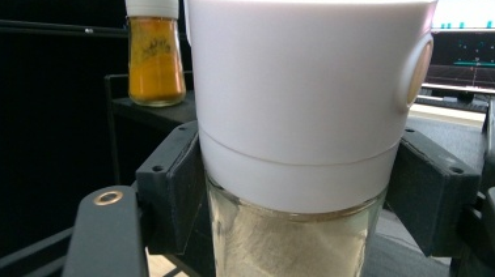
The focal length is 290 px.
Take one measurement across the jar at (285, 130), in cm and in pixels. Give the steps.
Physical size ≈ 5.3 cm
Edge pixels: (199, 130), (403, 130)
Apparent size = 403 - 199 = 204 px
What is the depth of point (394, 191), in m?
0.092
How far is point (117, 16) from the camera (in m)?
1.059
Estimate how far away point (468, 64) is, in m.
1.391
